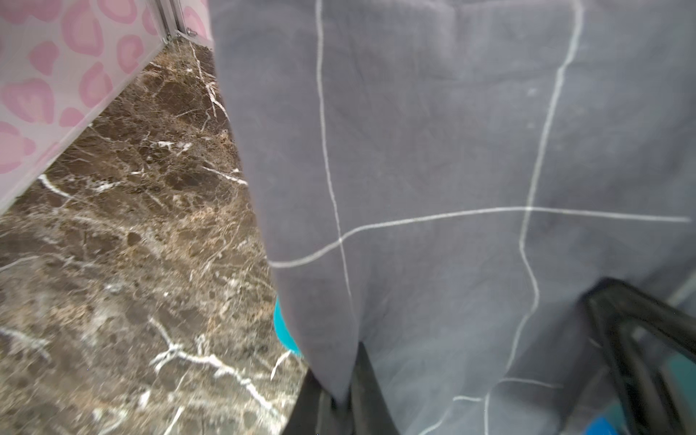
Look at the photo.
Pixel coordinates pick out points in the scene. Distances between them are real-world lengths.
**Question:** Compute the norm of the vector from pixel <541, 206> to pixel <134, 22>. Tell me briefly.
**Answer:** I get 23.5 inches.

**Question:** What's the range from the camera to pixel <76, 27>? Tell me briefly.
**Answer:** 13.1 inches or so.

**Question:** So how far away from us is pixel <173, 189> in this picture? Tell me briefly.
**Answer:** Its depth is about 13.5 inches.

